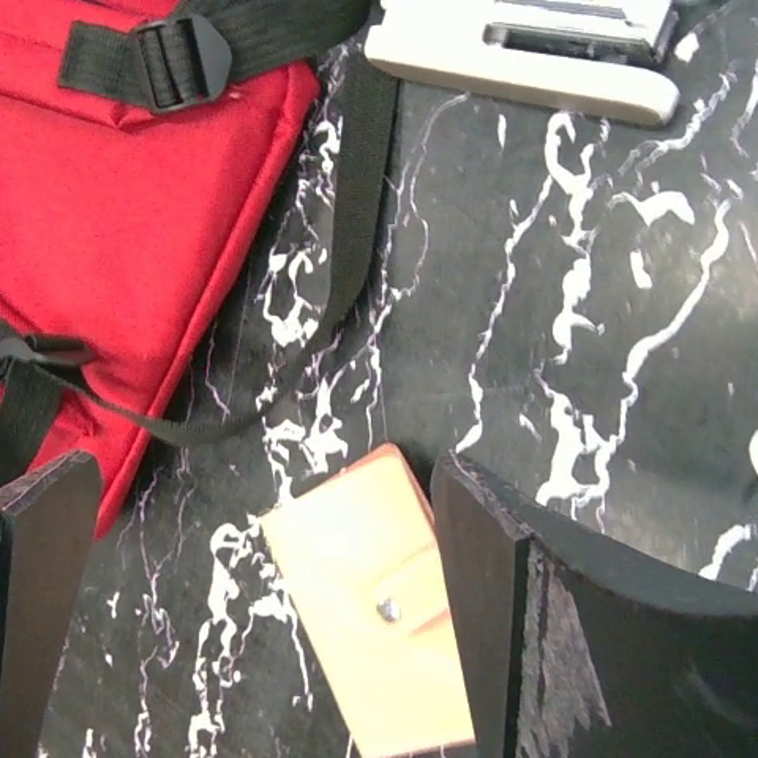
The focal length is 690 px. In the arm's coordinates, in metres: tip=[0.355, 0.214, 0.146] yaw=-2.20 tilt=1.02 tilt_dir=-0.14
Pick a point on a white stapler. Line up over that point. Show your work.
White stapler: at (559, 54)
Going straight down, the gripper lands at: (484, 425)
Error right in the picture ≈ 0.033 m
Error up in the picture ≈ 0.121 m
Picture right, in the arm's axes = (cos(yaw), sin(yaw)) = (cos(-2.20), sin(-2.20)) = (-0.589, -0.808)
Picture up, in the arm's axes = (-sin(yaw), cos(yaw)) = (0.808, -0.589)
Move = error right × picture right + error up × picture up = 0.033 × (-0.589, -0.808) + 0.121 × (0.808, -0.589) = (0.078, -0.098) m
Goal = tip + move = (0.355, 0.214) + (0.078, -0.098) = (0.433, 0.116) m
Length of the move = √(0.078² + (-0.098)²) = 0.125 m
Lined up to begin with (within 0.02 m)? 0.125 ≥ 0.02, so no
